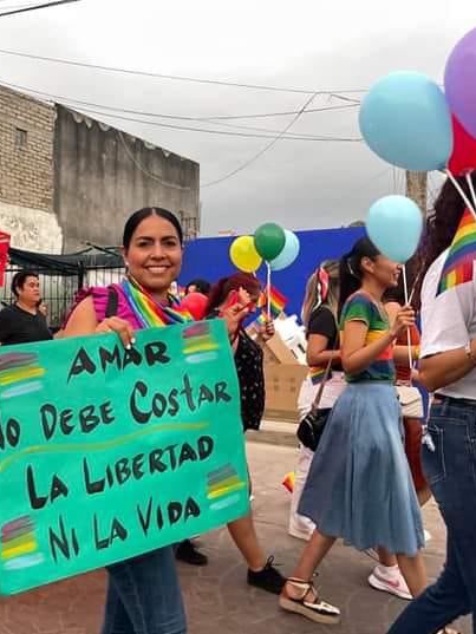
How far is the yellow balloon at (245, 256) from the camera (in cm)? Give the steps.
Opposite edges: (246, 235), (246, 272)
True size ≈ 28.6 cm
Apparent size = 272 − 235 = 37 px
Focal length ≈ 670 px
Depth = focal length × true size ÷ apparent size = 670 × 28.6 ÷ 37 = 517.9 cm
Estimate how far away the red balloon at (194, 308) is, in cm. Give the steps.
Opposite edges: (194, 292), (194, 320)
True size ≈ 18.8 cm
Apparent size = 320 − 292 = 28 px
Depth = focal length × true size ÷ apparent size = 670 × 18.8 ÷ 28 = 449.9 cm
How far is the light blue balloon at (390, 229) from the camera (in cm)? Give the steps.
Opposite edges: (395, 194), (396, 263)
True size ≈ 29.0 cm
Apparent size = √((396 − 395)² + (263 − 194)²) = 69 px
Depth = focal length × true size ÷ apparent size = 670 × 29.0 ÷ 69 = 281.6 cm
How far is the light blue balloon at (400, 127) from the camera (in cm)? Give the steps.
Opposite edges: (406, 71), (406, 170)
True size ≈ 29.7 cm
Apparent size = 170 − 71 = 99 px
Depth = focal length × true size ÷ apparent size = 670 × 29.7 ÷ 99 = 201.0 cm
